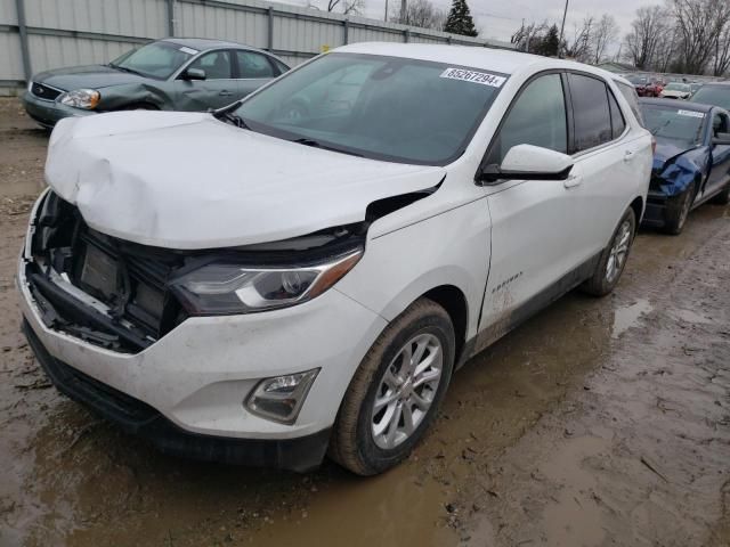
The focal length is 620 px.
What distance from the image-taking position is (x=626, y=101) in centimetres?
489

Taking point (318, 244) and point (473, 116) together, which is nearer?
point (318, 244)

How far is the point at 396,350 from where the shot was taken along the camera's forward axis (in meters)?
2.43

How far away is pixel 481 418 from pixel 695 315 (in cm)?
278

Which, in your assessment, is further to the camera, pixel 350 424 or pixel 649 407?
pixel 649 407

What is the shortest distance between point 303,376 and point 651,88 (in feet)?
110

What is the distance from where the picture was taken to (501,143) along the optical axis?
10.1 feet

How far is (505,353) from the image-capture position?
13.1 ft

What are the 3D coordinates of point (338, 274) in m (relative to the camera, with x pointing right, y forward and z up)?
(-0.09, 2.14, 0.00)

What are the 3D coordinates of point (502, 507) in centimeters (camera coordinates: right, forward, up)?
(58, 260, -99)

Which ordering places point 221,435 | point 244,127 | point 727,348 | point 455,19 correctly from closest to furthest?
point 221,435 → point 244,127 → point 727,348 → point 455,19

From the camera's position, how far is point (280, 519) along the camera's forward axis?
2.43 m

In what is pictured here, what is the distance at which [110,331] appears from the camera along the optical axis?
223 centimetres

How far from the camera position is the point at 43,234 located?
2.69 m

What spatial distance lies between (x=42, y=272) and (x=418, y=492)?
72.4 inches

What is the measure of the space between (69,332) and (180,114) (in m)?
1.76

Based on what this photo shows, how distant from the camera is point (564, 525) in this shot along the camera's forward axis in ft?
8.33

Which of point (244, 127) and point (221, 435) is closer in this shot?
point (221, 435)

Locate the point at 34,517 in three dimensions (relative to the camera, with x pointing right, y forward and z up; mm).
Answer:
(-1247, 2324, -924)

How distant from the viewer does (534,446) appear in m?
3.05

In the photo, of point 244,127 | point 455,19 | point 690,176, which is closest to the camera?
point 244,127

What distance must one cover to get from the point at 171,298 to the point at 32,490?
110cm

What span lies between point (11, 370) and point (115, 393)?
141cm
